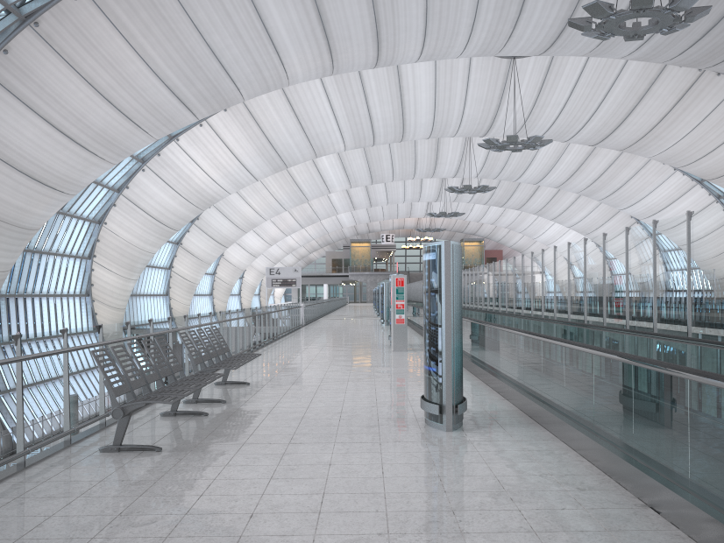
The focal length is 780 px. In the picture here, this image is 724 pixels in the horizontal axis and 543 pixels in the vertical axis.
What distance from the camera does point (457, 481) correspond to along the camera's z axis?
5575 mm

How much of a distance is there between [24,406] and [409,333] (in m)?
21.0

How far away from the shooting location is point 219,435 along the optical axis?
754 centimetres

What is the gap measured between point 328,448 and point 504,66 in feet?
130

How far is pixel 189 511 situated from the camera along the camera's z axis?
488 centimetres

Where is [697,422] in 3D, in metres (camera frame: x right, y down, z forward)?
(1.91, 0.86, 4.37)

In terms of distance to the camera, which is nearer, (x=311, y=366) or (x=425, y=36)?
(x=311, y=366)

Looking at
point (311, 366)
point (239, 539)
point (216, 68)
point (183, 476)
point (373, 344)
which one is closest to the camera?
point (239, 539)

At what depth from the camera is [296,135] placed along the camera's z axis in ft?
154

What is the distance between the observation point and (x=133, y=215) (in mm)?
46759

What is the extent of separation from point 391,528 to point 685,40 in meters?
32.1

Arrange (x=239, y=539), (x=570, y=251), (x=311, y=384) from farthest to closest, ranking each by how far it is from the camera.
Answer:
(x=570, y=251) → (x=311, y=384) → (x=239, y=539)

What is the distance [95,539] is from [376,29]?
27.8m

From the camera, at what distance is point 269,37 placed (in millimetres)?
28969

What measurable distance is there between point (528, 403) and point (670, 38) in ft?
91.1

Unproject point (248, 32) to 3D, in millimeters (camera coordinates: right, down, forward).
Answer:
(-4108, -8654, 28495)

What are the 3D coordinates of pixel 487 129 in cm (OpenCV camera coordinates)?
(812, -918, 5015)

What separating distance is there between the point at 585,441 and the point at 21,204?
2896cm

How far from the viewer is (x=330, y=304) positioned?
60.6 metres

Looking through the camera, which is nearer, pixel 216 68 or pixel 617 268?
pixel 617 268

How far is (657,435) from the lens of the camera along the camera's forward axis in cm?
498

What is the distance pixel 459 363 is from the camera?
7.81 meters

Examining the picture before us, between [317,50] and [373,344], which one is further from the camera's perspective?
[317,50]
